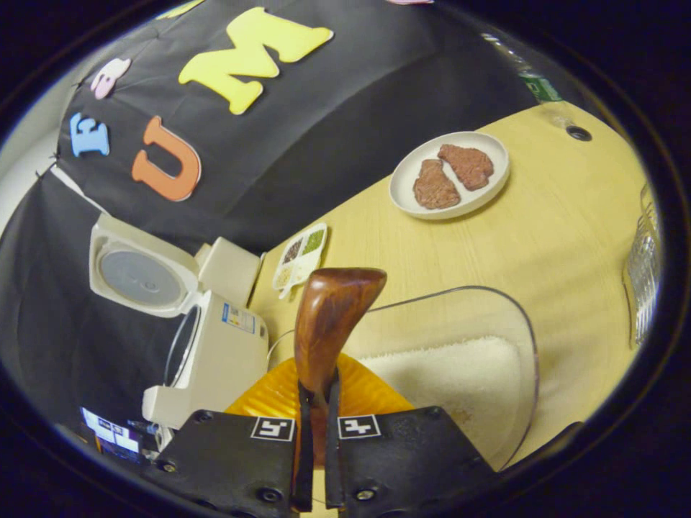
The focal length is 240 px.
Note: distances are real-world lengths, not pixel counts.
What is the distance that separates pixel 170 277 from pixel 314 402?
1.250 feet

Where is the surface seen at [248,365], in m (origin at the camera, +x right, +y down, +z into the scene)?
(-0.144, 0.188, 0.296)

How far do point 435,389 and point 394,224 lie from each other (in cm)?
28.3

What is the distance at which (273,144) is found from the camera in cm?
50.0

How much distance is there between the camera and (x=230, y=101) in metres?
0.40

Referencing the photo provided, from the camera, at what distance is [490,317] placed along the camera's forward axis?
7.39 inches

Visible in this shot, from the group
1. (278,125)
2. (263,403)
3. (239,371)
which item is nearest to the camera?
(263,403)

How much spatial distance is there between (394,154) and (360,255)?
31.7 centimetres

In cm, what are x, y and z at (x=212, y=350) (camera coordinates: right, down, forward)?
(-18.4, 14.8, 26.3)

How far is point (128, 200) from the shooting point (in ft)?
1.71

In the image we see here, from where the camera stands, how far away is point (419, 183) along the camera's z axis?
35.5cm

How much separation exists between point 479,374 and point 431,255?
177mm

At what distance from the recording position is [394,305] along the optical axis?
0.28m

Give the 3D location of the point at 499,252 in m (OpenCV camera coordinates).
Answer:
(0.176, -0.009, 0.218)

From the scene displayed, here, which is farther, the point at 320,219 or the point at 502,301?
the point at 320,219

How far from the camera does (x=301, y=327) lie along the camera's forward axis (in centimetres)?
8.9

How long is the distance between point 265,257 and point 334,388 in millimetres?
667

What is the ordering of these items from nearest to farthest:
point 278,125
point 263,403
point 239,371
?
point 263,403, point 239,371, point 278,125

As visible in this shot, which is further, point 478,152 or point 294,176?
point 294,176

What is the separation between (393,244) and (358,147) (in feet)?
1.04

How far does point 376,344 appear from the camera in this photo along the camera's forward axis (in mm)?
259

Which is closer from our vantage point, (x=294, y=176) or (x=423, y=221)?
(x=423, y=221)

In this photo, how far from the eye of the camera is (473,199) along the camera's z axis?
24.8 centimetres
